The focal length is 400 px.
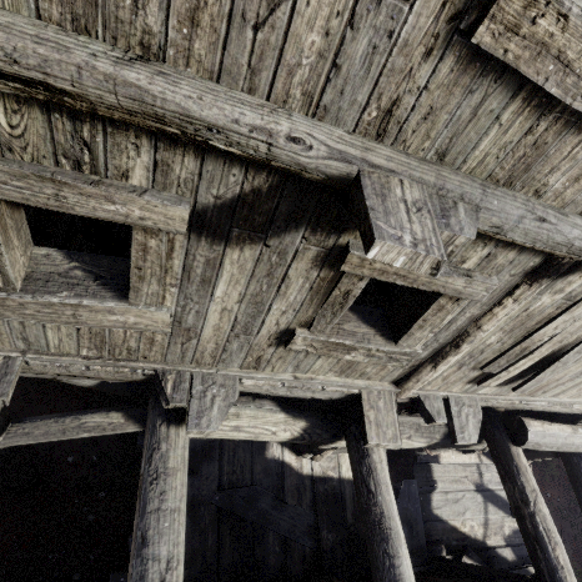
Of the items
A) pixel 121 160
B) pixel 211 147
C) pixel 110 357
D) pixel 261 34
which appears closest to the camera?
pixel 261 34

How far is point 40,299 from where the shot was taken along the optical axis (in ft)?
9.96

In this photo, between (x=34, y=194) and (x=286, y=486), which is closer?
(x=34, y=194)

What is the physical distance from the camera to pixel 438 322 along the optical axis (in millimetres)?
3598

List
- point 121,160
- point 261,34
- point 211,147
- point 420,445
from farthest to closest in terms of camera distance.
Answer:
point 420,445 > point 121,160 > point 211,147 > point 261,34

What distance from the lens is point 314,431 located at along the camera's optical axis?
4.98 metres

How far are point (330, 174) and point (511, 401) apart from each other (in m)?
4.73

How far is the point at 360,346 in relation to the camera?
3.77m

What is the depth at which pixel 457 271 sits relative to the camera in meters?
3.02

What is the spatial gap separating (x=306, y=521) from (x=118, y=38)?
672 centimetres

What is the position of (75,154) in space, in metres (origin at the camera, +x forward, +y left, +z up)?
(2.22, 1.11, 0.70)

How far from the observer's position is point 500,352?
13.6 feet

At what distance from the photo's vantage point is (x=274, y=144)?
2.05m

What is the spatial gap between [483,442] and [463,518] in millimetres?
2908

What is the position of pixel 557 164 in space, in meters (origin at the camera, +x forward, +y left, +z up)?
(2.37, -1.65, 0.78)

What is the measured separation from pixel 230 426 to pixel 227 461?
2.29 meters

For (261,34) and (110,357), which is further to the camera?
(110,357)

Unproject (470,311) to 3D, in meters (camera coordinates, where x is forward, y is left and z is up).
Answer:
(3.53, -1.65, -0.19)

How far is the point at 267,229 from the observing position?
2681 mm

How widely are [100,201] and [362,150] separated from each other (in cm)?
148

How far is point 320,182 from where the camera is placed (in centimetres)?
230

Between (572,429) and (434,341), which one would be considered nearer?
(434,341)

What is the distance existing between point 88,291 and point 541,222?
3.29 metres
